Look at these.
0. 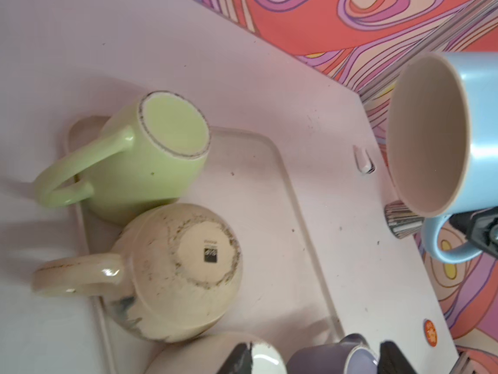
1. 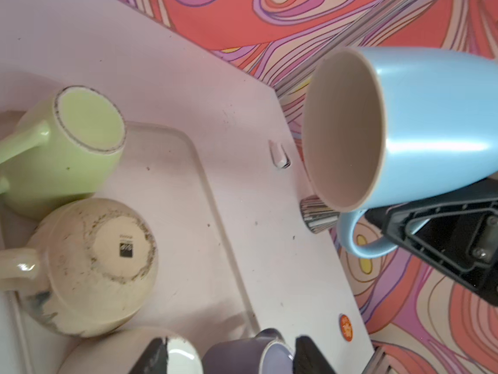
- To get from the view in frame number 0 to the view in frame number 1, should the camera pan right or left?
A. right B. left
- A.
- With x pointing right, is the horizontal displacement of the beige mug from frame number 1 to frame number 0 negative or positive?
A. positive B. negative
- A.
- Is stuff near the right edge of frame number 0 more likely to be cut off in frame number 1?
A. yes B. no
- B.
